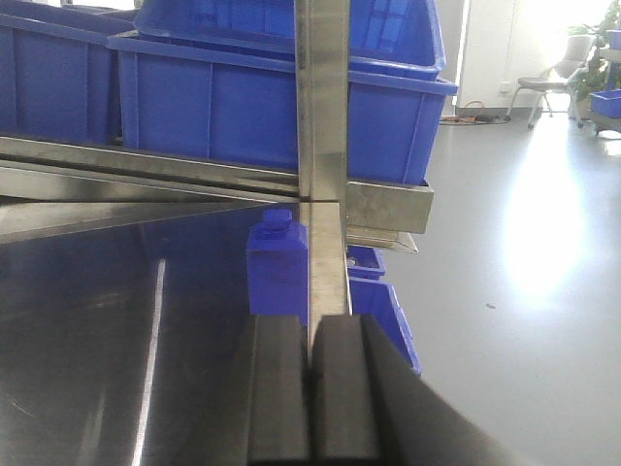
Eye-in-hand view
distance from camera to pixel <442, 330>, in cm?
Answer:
173.7
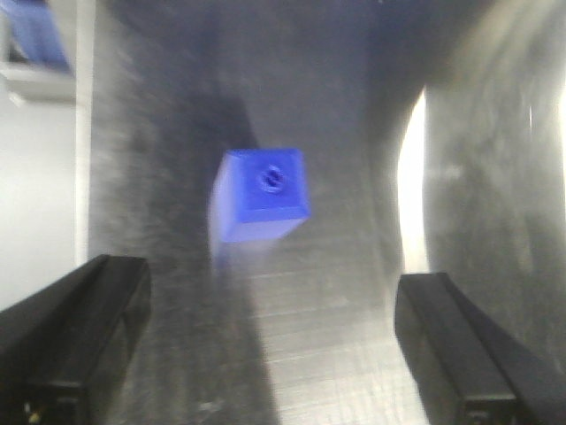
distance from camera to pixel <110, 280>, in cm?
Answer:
10.4
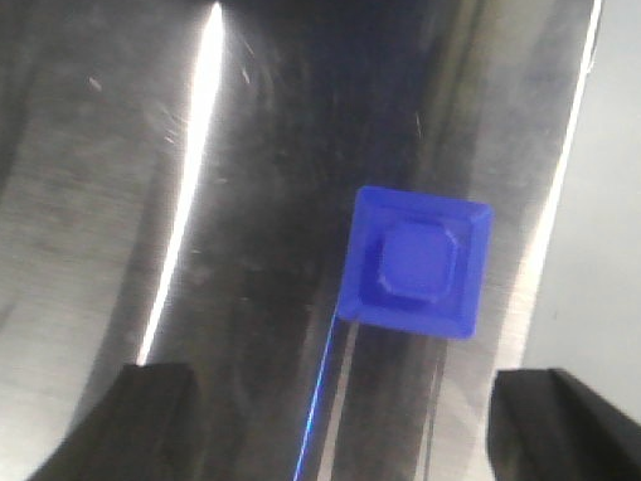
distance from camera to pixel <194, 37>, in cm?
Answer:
28.5
